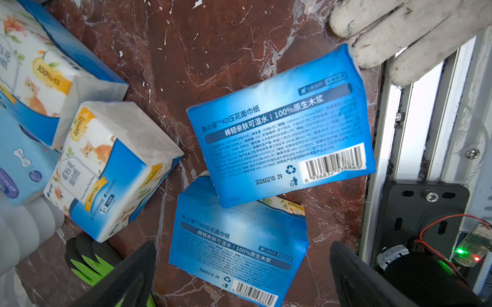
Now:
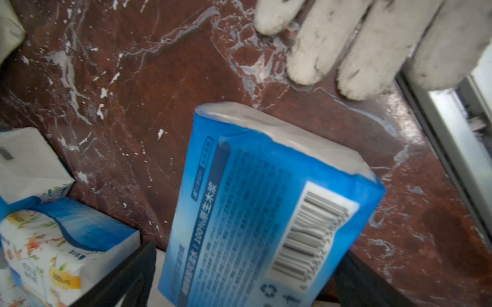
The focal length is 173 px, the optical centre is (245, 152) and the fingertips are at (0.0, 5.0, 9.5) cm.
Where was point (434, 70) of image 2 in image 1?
[401, 70]
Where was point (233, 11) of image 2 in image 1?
out of view
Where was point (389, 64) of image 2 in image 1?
[385, 52]
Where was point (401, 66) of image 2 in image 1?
[389, 58]
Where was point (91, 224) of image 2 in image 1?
[77, 48]
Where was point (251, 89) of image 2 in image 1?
[296, 15]
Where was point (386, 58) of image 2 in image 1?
[386, 47]
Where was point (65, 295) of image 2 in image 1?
[48, 94]
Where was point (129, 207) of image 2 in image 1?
[125, 58]
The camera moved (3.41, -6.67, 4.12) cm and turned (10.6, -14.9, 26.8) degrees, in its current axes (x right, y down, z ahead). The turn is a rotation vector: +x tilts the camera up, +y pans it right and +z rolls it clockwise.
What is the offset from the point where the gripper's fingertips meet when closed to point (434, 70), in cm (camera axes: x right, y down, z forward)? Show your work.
In image 1: (401, 70)
Lens distortion: small
With the camera's turn undone = (401, 70) rotated by (-10.6, 14.9, -26.8) degrees = (416, 10)
Parallax in y = 10 - 70 = -60 px
Pixels from centre = 10 - 152 = -142 px
Depth = (focal length · move down - pixels from centre · move ahead) / parallax = (173 · (-6.67) - (-142) · 4.12) / (-60) = (-1153.91 - (-585.04)) / (-60) = -568.87 / (-60) = 9.5 cm
Right of the camera ≈ 10.5 cm
Down from the camera ≈ -4.2 cm
Offset = (right, down, depth) - fingertips = (10.5, -4.2, 9.5) - (0.0, 5.0, 9.5) = (10.5, -9.2, 0.0) cm
Between the fingers? no
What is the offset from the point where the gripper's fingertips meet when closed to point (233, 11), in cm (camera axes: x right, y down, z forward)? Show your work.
In image 1: out of view, so can't triangulate
Depth ≈ 12.8 cm
Right of the camera ≈ -0.9 cm
Down from the camera ≈ -9.9 cm
Offset = (right, down, depth) - fingertips = (-0.9, -9.9, 12.8) - (0.0, 5.0, 9.5) = (-0.9, -14.9, 3.3) cm
Between the fingers? no
